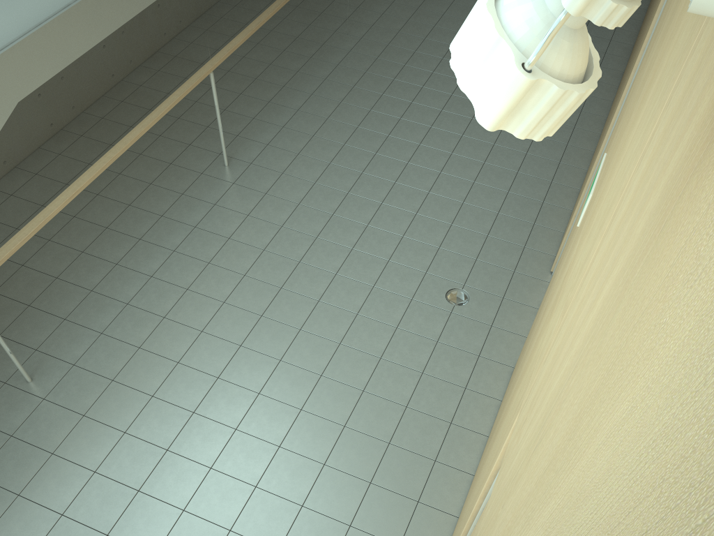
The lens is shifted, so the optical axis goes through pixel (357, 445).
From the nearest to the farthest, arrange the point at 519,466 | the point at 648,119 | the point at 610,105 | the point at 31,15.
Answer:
the point at 519,466, the point at 648,119, the point at 31,15, the point at 610,105

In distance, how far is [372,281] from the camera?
15.4ft

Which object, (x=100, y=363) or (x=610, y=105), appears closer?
(x=100, y=363)

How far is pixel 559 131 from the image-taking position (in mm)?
5853

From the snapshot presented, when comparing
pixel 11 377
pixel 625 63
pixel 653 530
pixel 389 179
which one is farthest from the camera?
pixel 625 63

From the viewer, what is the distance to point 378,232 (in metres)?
4.99

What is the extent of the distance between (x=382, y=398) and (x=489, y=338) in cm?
99

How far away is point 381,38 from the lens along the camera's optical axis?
6683 mm

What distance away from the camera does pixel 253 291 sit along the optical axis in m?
4.59

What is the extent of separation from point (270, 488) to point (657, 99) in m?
3.00

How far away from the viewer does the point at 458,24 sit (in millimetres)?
6918

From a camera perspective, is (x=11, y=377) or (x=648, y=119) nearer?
(x=648, y=119)

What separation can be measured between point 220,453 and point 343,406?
0.88 meters

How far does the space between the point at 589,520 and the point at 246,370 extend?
3.96 m

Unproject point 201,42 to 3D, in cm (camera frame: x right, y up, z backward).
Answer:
(-170, 442, -650)

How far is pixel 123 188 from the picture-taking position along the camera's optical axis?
17.0ft

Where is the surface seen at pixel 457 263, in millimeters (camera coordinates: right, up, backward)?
(815, 1481, -4825)

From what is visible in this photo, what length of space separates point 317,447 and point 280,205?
8.09ft

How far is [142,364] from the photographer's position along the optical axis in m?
4.18

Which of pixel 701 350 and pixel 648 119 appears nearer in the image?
pixel 701 350

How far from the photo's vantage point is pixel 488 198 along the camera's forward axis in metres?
5.27

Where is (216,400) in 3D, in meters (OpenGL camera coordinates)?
(-0.96, 0.30, -4.04)

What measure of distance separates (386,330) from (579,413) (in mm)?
3934
